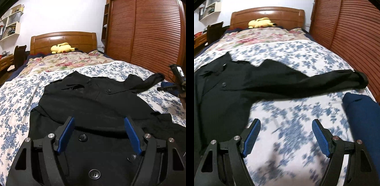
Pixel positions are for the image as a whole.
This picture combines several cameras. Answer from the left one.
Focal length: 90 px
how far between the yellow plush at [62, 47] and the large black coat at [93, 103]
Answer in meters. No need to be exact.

roughly 1.43 m

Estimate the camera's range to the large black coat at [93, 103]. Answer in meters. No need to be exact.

roughly 0.33 m

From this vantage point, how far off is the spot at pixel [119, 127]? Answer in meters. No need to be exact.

roughly 0.23 m

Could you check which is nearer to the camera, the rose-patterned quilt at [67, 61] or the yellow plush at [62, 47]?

the rose-patterned quilt

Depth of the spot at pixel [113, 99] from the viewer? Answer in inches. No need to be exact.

roughly 14 in

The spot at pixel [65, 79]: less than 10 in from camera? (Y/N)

N

